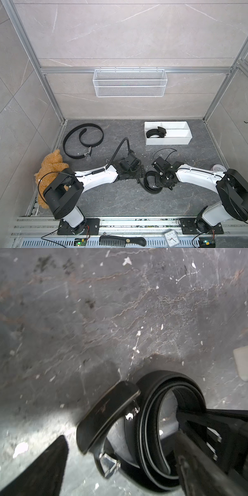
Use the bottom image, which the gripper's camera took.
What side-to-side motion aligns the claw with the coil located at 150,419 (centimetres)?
Right by 3.0 cm

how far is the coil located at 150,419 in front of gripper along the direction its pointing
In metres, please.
0.041 m

